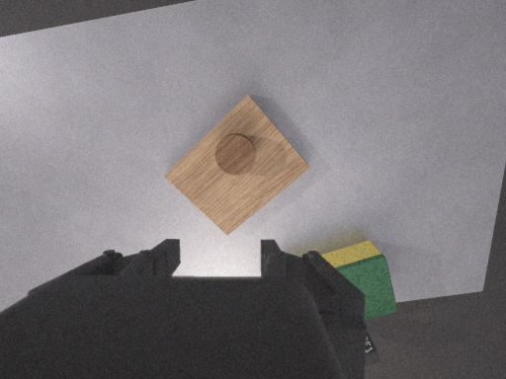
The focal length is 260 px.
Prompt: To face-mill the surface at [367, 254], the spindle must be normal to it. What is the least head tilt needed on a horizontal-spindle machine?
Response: About 1 degree

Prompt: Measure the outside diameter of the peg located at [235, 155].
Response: About 35 millimetres

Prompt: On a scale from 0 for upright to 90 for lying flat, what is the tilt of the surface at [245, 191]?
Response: About 90 degrees

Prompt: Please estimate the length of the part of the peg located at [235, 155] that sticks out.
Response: About 13 millimetres

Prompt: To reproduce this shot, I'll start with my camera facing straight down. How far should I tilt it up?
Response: About 20 degrees

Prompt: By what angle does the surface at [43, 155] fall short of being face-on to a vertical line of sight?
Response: About 0 degrees

